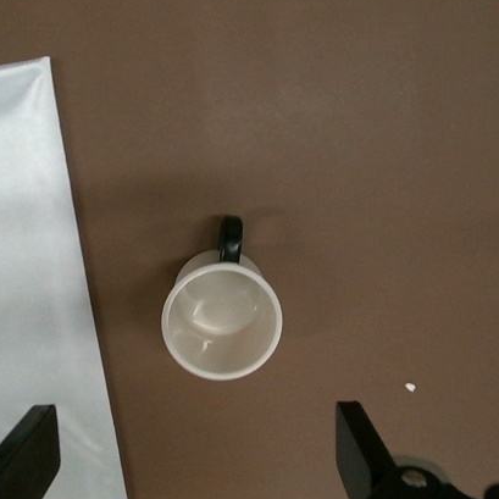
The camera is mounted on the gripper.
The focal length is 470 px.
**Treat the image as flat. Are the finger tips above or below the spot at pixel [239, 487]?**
above

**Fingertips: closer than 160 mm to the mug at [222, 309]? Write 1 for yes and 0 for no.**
0

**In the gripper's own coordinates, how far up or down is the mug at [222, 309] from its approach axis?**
down: 42 mm

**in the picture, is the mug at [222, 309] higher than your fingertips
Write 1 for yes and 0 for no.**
1

